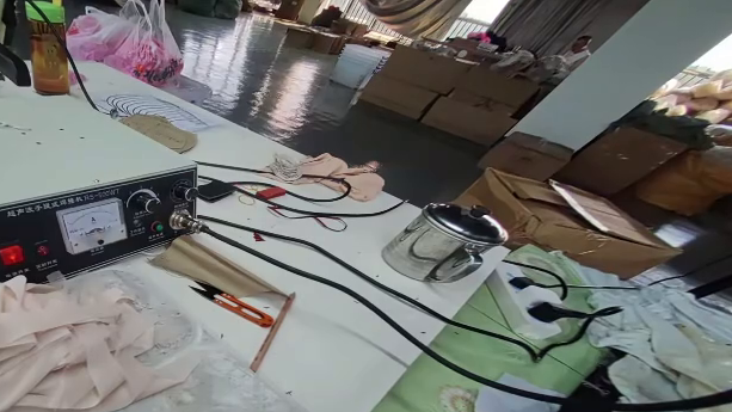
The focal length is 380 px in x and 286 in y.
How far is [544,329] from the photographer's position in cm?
72.3

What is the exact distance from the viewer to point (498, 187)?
1.362 m

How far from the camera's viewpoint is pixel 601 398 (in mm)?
622

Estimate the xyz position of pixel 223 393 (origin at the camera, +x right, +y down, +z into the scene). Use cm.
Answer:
(-10.1, 20.0, 26.2)

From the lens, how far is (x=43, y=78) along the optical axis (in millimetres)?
674

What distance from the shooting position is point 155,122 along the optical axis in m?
0.755

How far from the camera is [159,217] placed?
1.228 ft

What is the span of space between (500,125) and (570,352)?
6146 mm

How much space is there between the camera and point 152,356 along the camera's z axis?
0.848 feet

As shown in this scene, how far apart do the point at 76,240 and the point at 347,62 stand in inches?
329.24

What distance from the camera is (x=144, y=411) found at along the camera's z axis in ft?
0.690

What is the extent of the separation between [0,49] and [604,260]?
1431mm

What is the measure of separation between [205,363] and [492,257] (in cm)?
62.7

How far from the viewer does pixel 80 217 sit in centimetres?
27.5

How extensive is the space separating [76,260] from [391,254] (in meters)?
0.447

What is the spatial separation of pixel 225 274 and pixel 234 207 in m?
0.202

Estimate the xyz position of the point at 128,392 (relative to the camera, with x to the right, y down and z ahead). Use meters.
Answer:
(-0.159, 0.178, 0.209)

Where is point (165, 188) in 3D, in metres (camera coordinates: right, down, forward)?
(-0.200, -0.035, 0.373)
